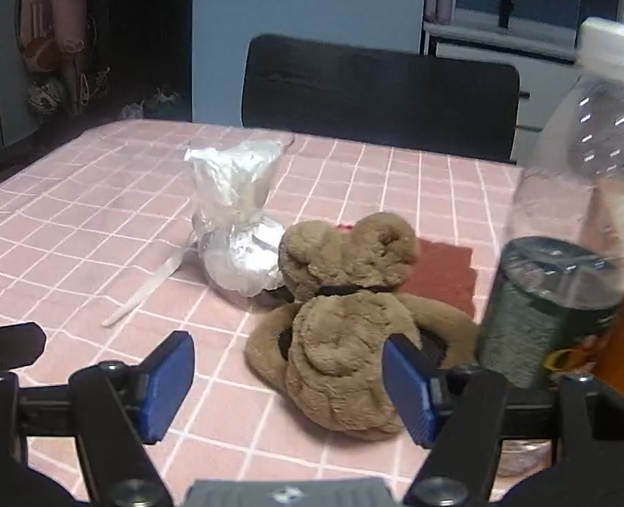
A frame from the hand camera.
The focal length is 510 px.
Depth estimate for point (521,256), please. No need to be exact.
0.21 m

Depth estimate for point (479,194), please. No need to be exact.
0.58 m

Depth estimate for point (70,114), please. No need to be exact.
2.64 m

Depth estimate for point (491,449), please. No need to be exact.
0.07 m

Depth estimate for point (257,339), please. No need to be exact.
0.33 m

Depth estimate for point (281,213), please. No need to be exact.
0.51 m

